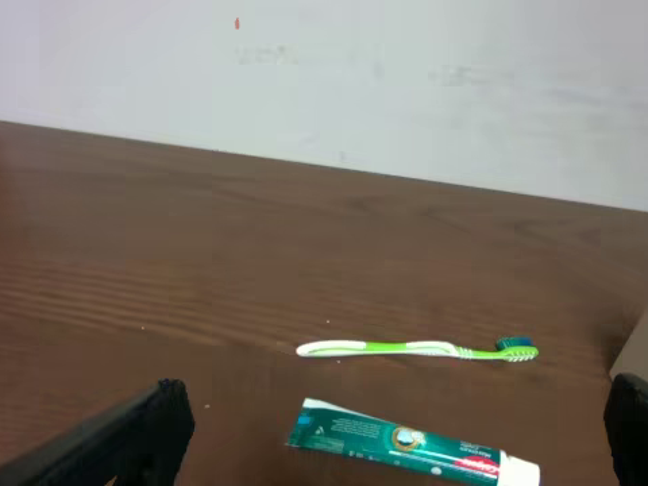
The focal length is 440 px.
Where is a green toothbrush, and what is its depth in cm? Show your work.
Pixel: (515, 350)
Edge pixels: (297, 349), (536, 349)
Span in pixels = 536 - 297 = 239 px
Physical span ≈ 18.8 cm
Distance from the camera = focal length · physical span / span in pixels = 440 · 18.8 / 239 = 34.6 cm
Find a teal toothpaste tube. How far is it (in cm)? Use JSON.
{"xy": [338, 431], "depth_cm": 26.0}
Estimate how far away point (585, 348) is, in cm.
36.6
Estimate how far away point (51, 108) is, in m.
0.581
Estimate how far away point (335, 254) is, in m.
0.434
